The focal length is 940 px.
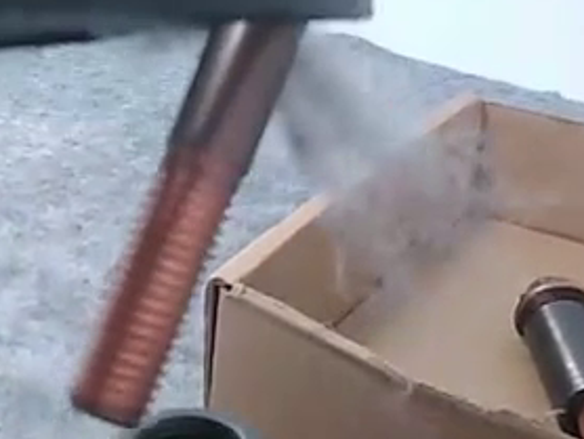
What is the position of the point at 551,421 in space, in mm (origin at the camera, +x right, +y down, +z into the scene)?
(64, 50, 234)

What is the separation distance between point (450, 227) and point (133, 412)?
23.4 cm

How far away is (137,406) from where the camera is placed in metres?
0.100

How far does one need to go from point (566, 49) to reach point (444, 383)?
25.7 centimetres

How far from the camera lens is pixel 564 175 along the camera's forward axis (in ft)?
1.030

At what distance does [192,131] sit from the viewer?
0.100 m

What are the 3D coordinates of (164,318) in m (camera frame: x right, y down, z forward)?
(-0.014, 0.011, 0.100)

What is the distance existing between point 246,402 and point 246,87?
11.7 centimetres

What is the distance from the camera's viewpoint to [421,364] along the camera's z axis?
0.251 meters

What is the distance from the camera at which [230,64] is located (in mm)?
95

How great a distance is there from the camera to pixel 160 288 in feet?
0.327

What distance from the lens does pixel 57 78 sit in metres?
0.428

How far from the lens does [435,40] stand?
1.603 feet

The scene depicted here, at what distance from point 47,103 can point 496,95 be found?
0.678 ft

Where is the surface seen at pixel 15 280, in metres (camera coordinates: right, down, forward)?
(-0.079, 0.017, 0.267)

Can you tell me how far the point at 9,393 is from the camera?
0.724ft
